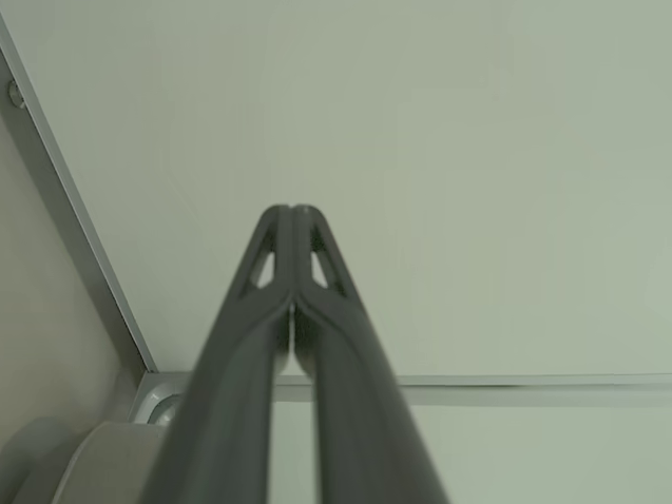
Question: Between point (52, 28) and point (433, 263), how much farther out is the latter?
a) 0.069 meters
b) 0.213 meters
c) 0.121 meters
d) 0.376 meters
Answer: b)

Question: Between point (6, 277) and point (418, 359), how much farther out is the latter?
a) 0.333 meters
b) 0.118 meters
c) 0.166 meters
d) 0.235 meters
Answer: d)

Question: Between point (287, 71) and point (557, 427), how much farther out is the latter?
a) 0.397 meters
b) 0.838 meters
c) 0.188 meters
d) 1.770 meters
Answer: a)

Question: Looking at this photo, what's the depth of point (452, 199)?
a) 0.691 meters
b) 1.879 meters
c) 3.099 meters
d) 1.140 meters
Answer: a)

Question: What's the distance between point (6, 277) and point (287, 71)?
a) 0.478 meters
b) 0.780 meters
Answer: a)

Question: Measure how far point (433, 263) and point (452, 199) are from each other.
a) 0.113 meters
b) 0.189 meters
Answer: a)

Question: From point (52, 28), how far is point (557, 427)?
a) 1.012 meters
b) 0.512 meters
Answer: a)

